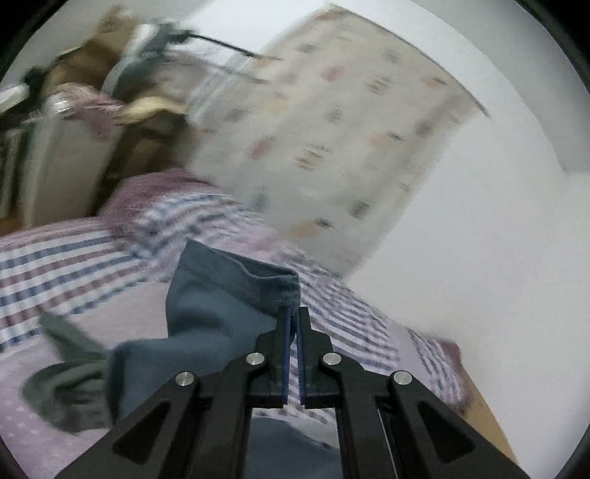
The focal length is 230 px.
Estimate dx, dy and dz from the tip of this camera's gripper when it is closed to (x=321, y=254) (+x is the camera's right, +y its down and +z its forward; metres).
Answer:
(0.156, -0.037, 0.998)

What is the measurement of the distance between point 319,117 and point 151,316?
1098 mm

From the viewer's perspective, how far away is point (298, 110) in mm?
982

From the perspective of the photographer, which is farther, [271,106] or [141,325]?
[271,106]

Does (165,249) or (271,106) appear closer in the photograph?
(165,249)

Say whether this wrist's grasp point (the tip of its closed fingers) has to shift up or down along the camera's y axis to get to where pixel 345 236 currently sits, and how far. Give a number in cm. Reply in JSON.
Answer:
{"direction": "up", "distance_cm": 12.8}

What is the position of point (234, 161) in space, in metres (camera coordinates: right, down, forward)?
(-0.286, -0.484, 1.076)

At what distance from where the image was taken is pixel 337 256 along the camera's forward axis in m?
1.120

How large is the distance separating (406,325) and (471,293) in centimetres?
48.0

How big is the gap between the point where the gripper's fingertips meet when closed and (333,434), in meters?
0.631

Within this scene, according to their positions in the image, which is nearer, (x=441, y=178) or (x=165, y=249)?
(x=165, y=249)

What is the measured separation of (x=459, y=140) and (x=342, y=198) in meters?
0.802

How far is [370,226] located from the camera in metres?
1.067

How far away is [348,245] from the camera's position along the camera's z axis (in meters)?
1.101

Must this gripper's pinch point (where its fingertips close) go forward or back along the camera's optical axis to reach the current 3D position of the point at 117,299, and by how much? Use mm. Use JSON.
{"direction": "forward", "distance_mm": 314}

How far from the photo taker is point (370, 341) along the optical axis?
30.99 inches

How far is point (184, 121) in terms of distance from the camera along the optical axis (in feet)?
3.211

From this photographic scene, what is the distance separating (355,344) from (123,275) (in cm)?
78.3

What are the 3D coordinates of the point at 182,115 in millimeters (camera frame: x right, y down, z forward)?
(-569, -739, 936)

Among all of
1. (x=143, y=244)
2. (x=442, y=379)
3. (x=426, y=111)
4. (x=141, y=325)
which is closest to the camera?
(x=141, y=325)

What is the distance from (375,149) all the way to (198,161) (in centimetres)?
93.3

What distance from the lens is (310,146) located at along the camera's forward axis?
101.9cm

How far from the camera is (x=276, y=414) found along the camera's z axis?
48.3 centimetres

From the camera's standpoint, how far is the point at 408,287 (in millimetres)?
1098

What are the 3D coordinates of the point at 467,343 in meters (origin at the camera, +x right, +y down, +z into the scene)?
(1.200, 0.600, 1.100)

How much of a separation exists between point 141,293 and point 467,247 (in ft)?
4.897

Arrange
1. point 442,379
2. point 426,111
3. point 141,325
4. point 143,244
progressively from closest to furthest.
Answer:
point 141,325 → point 143,244 → point 442,379 → point 426,111
